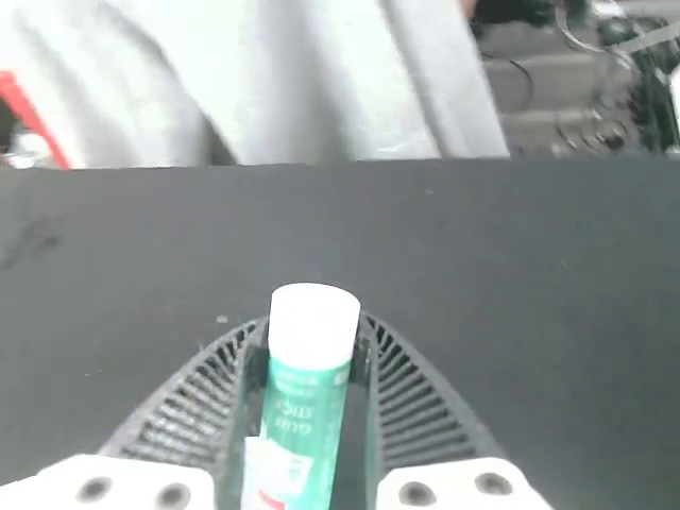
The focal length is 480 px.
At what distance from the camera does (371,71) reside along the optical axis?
20.61 inches

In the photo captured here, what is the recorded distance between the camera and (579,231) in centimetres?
37.7

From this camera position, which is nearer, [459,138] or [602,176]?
[602,176]

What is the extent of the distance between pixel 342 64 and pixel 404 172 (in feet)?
0.506

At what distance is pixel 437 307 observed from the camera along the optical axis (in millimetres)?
385

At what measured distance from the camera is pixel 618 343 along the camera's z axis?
0.332m

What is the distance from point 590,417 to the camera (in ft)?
1.040

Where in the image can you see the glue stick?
(308,393)

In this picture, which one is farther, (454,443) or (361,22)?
(361,22)

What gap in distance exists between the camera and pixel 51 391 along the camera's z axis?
0.473m

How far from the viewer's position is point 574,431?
0.316 m

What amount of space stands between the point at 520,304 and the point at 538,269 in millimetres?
32

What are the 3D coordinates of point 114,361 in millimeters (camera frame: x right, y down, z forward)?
(-210, 108, 463)

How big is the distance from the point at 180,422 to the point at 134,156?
23.70 inches

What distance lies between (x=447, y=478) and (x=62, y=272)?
1.877ft

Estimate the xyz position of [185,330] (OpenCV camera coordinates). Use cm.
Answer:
(-13.9, 7.7, 45.2)

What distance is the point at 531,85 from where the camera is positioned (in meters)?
1.332

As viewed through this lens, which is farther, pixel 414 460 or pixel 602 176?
pixel 602 176
